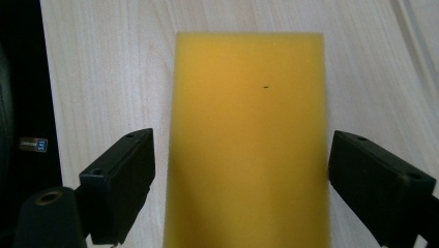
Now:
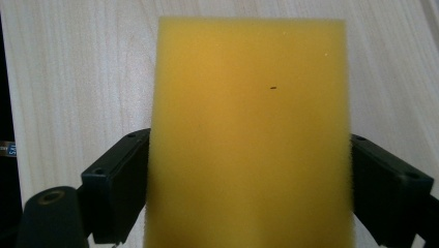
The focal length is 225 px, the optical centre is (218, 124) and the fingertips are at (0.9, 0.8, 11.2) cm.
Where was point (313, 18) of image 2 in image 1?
[298, 31]
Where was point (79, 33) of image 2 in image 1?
[107, 43]
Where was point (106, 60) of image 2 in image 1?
[129, 66]
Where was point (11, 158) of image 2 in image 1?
[40, 153]
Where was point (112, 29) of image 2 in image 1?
[134, 40]
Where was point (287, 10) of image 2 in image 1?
[281, 22]
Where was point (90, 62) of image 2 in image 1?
[117, 67]
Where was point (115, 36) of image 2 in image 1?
[137, 46]
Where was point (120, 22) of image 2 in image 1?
[141, 34]
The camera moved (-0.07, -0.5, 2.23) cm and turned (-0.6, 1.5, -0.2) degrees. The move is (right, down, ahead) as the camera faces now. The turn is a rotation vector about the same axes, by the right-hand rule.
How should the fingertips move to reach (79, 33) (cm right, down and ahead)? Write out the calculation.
Match in image 1: (107, 43)
Lens distortion: small
With the camera's turn undone = (107, 43) rotated by (0.6, -1.5, 0.2) degrees = (99, 39)
Disparity in x = 99 - 79 = 20 px
Pixels from centre = 99 - 218 = -119 px
Depth = (focal length * move right - pixels from centre * move ahead) / disparity = (225 * (-0.07) - (-119) * 2.23) / 20 = (-15.75 - (-265.37)) / 20 = 249.62 / 20 = 12.5 cm
Right of the camera: about -7.9 cm
Down from the camera: about -5.1 cm
From the fingertips = (right, down, depth) - fingertips = (-7.9, -5.1, 12.5) - (0.9, 0.8, 11.2) = (-8.8, -5.9, 1.3) cm
If I closed now, would that point be between the fingertips? no
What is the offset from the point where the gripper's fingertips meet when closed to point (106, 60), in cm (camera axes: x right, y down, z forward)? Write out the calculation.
Match in image 1: (129, 66)
Lens distortion: small
With the camera's turn undone = (129, 66) rotated by (0.6, -1.5, 0.2) degrees = (122, 63)
Disparity in x = 122 - 106 = 16 px
Pixels from centre = 122 - 218 = -96 px
Depth = (focal length * move right - pixels from centre * move ahead) / disparity = (225 * (-0.07) - (-96) * 2.23) / 16 = (-15.75 - (-214.08)) / 16 = 198.33 / 16 = 12.4 cm
Right of the camera = (x - centre x) * depth / focal length = (106 - 218) * 12.4 / 225 = -6.2 cm
Down from the camera = (y - centre y) * depth / focal length = (60 - 124) * 12.4 / 225 = -3.5 cm
From the fingertips = (right, down, depth) - fingertips = (-6.2, -3.5, 12.4) - (0.9, 0.8, 11.2) = (-7.1, -4.3, 1.2) cm
If I closed now, would that point be between the fingertips? no
